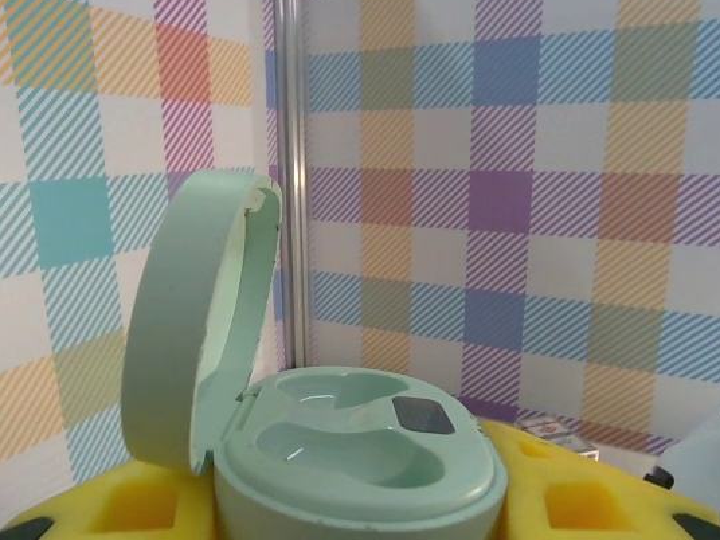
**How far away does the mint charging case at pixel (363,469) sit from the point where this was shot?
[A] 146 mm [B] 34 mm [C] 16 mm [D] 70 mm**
D

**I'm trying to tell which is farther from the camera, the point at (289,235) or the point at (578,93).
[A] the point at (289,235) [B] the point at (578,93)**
A

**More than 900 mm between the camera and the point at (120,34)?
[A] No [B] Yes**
A

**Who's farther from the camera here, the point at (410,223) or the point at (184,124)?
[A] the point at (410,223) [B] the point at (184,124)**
A

